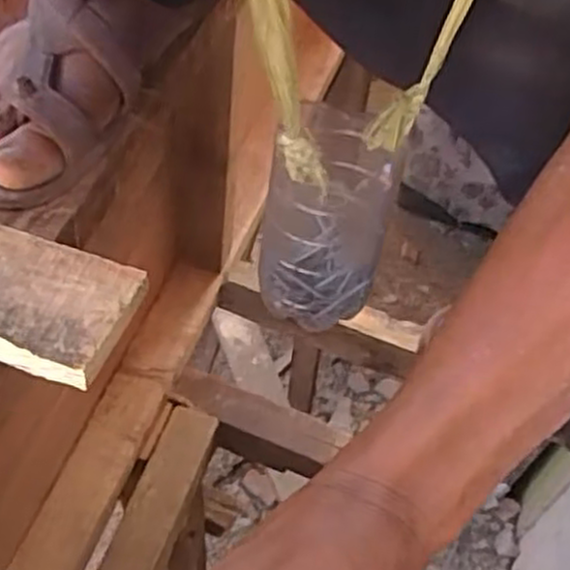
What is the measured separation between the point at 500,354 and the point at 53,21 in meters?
0.316

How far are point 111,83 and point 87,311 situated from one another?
15.2 cm

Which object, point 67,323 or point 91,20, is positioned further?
point 91,20

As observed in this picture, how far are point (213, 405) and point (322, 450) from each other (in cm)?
12.5

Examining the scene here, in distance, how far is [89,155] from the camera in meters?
0.444

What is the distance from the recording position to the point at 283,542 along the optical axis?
10.47 inches

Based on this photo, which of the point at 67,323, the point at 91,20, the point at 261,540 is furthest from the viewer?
the point at 91,20

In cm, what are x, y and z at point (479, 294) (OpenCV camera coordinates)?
(7.3, 0.5, 30.3)

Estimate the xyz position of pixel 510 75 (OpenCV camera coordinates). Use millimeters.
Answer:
(101, -94, 371)

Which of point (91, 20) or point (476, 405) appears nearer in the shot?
point (476, 405)

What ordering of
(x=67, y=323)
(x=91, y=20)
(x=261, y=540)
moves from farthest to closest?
(x=91, y=20), (x=67, y=323), (x=261, y=540)

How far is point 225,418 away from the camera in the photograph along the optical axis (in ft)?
2.660

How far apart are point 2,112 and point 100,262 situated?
11.9cm

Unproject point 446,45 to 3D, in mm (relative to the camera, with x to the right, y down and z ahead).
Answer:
(73, -109, 374)

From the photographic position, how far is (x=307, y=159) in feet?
1.130

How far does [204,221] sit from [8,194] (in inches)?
16.33

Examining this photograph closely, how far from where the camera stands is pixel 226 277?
2.840ft

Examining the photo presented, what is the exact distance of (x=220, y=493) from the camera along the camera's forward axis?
102.5 cm

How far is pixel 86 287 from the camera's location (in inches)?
14.89

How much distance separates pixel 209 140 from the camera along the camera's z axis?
71.9 centimetres

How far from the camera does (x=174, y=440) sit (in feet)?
2.583

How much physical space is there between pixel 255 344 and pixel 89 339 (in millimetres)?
1500
